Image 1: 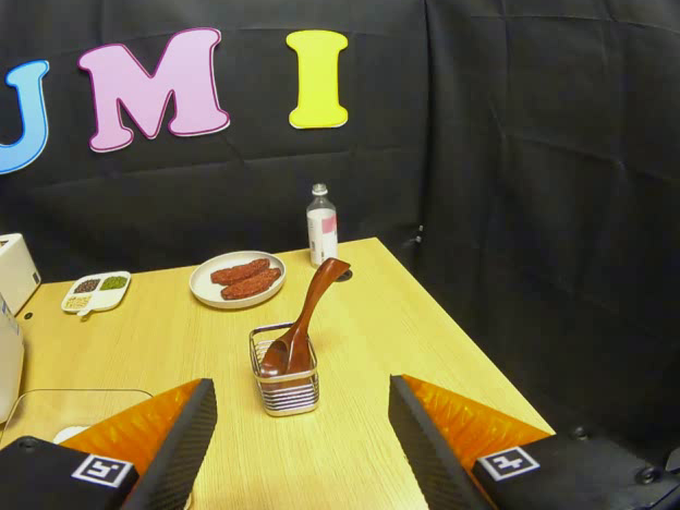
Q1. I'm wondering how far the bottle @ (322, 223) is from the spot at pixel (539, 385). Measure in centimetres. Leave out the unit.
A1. 80.1

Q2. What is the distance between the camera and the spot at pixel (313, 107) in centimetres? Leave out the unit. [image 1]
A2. 83.5

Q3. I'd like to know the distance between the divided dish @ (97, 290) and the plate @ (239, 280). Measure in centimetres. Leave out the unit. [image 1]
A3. 33.5

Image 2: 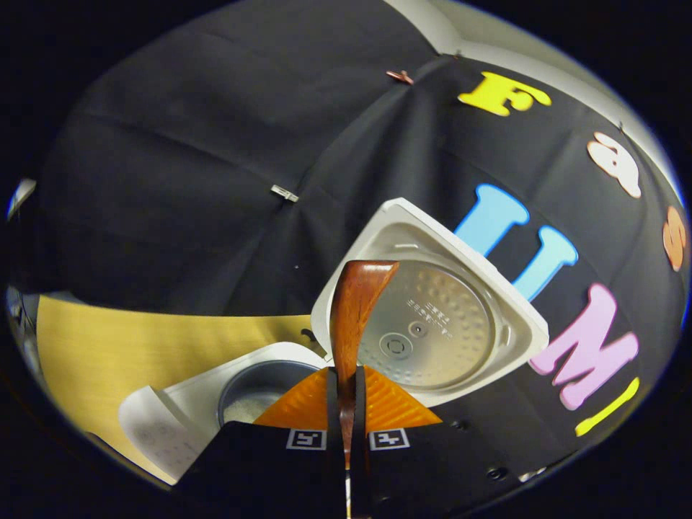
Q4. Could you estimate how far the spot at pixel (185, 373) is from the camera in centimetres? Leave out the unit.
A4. 30.6

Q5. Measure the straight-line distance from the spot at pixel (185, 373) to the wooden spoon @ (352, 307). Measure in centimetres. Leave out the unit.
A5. 42.4

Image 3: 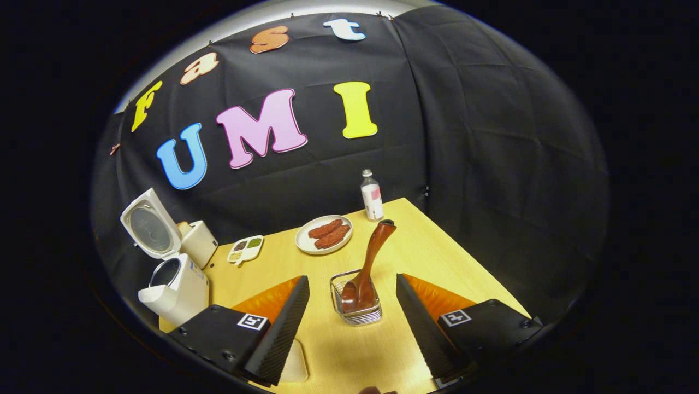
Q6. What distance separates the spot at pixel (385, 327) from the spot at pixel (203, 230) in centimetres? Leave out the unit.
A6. 78.7

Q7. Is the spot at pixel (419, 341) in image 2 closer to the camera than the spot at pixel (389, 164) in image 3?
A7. yes

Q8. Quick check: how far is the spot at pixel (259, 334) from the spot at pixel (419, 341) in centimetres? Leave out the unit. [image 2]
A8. 39.4

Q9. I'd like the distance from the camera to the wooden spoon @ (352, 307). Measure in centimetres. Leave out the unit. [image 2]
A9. 10.9

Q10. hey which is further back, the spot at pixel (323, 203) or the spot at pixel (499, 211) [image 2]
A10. spot at pixel (323, 203)

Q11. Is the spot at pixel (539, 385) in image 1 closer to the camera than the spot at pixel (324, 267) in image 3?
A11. no

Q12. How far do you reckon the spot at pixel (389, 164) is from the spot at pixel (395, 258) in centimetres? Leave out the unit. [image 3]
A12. 54.6

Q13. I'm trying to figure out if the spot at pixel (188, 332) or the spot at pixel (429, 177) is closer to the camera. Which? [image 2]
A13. spot at pixel (188, 332)

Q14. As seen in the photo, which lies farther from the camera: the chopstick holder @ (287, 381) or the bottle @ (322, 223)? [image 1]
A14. bottle

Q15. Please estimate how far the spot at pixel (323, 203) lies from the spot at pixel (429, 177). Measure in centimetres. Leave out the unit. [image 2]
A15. 35.2

